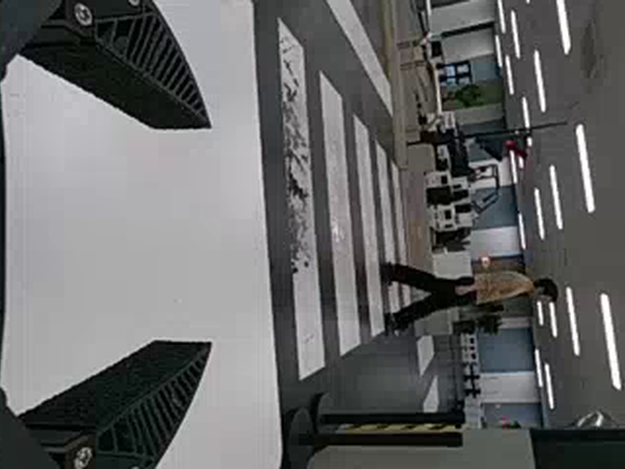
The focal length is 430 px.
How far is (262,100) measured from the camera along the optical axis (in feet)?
7.960

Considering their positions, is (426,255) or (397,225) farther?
(426,255)

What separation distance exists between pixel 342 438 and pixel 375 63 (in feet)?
16.167

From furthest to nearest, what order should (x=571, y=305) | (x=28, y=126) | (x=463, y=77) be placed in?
(x=463, y=77) > (x=571, y=305) > (x=28, y=126)

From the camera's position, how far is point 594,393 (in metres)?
6.409

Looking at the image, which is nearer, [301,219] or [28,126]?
[28,126]

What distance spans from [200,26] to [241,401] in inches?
19.39

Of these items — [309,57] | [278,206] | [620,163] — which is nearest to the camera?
[278,206]

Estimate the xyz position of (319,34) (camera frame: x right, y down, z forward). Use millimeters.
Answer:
(65, -1659, 3508)

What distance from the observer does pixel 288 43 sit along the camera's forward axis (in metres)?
2.867

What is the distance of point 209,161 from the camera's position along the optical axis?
0.558 m

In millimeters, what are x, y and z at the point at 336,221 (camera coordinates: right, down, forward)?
(205, -102, 3406)

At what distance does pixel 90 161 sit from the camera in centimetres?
39.3

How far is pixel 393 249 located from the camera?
18.005 feet

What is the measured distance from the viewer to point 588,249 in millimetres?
5934

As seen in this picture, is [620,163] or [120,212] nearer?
[120,212]

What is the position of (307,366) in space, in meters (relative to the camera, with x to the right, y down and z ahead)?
(-0.022, 0.802, 2.600)

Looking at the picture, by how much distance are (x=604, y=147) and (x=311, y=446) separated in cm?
488.5

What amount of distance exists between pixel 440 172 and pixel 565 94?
304.1cm

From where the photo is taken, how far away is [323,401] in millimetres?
2705

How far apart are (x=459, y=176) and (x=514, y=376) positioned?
24.667ft

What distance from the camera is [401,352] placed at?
5.233 metres

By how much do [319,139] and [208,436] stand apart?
289.0 centimetres
